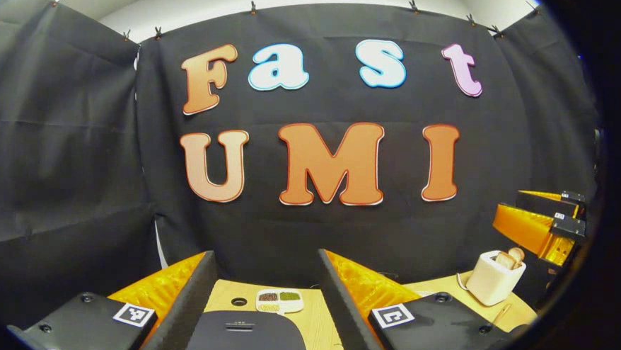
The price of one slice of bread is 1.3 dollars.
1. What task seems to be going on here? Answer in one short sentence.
A gripper seems to be reaching toward a table with a toaster and a dish of food on it, perhaps to prepare food.
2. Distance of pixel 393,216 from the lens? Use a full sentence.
From where the picture was taken, pixel 393,216 is about 755 mm away.
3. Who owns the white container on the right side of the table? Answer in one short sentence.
I can't tell from the photo who owns it.
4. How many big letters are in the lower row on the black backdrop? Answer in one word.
Three
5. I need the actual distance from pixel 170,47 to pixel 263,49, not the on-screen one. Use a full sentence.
The straight-line distance between pixel 170,47 and pixel 263,49 is 583 mm.
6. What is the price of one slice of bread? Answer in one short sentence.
One slice of bread costs 1.3 dollars.
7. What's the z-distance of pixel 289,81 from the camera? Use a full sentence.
The camera sees pixel 289,81 at a depth of 780 mm.
